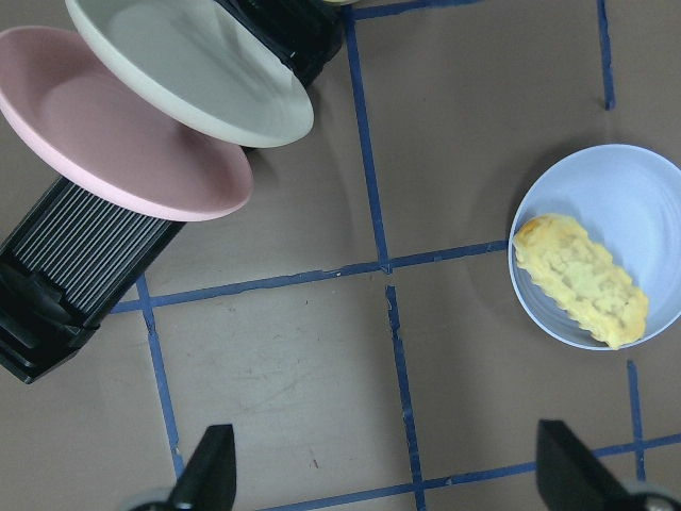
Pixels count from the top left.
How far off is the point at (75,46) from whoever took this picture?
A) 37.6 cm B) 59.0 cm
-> A) 37.6 cm
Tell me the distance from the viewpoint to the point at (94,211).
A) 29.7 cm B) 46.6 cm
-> B) 46.6 cm
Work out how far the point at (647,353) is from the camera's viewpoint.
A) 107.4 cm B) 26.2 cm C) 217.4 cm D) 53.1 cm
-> D) 53.1 cm
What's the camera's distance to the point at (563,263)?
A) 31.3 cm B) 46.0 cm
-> B) 46.0 cm
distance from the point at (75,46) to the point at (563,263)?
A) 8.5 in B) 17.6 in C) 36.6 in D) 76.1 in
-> B) 17.6 in
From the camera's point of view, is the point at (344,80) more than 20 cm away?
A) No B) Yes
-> B) Yes
